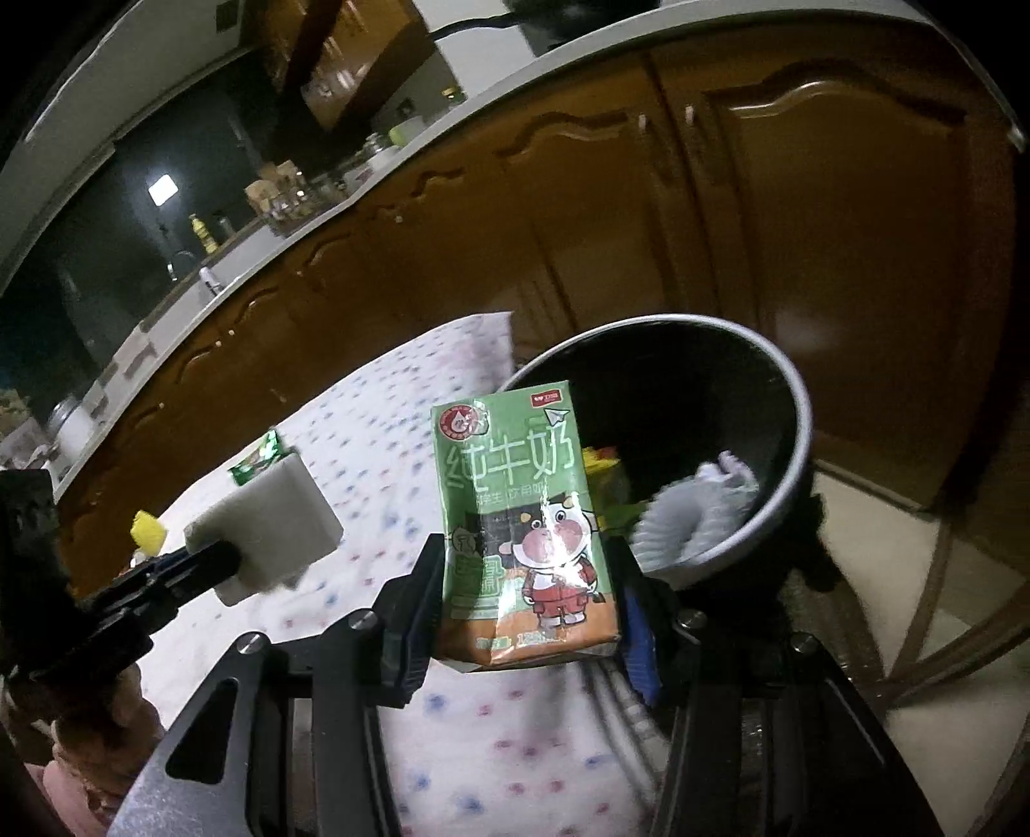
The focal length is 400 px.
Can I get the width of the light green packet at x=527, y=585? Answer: 4.0 cm
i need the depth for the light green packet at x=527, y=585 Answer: 9.5 cm
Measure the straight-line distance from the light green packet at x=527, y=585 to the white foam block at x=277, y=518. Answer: 12.7 cm
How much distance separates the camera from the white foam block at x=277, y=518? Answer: 15.3 cm
